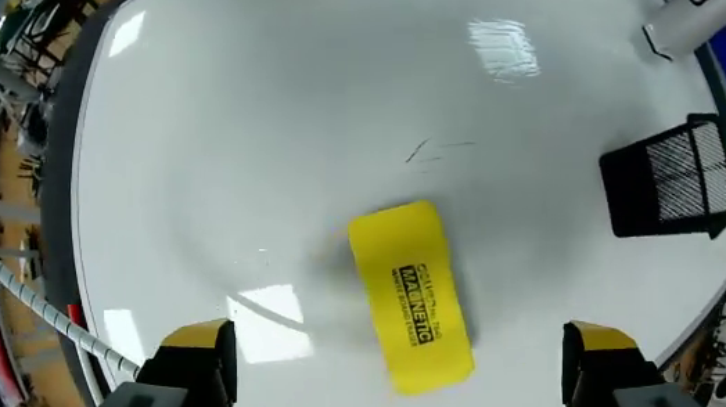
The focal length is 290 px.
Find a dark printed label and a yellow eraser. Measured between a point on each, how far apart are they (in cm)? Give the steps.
Dark printed label: pixel (412, 277), depth ≈ 14.9 cm
Yellow eraser: pixel (399, 245), depth ≈ 15.1 cm
Gap in the image plane ≈ 1.8 cm
Depth gap = 15.1 - 14.9 = 0.2 cm
Distance = √(gap in the image plane² + depth gap²) = √(1.8² + 0.2²) = 1.8 cm
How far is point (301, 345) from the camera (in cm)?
16.4
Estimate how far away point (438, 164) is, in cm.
18.6
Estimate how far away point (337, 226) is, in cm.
17.6
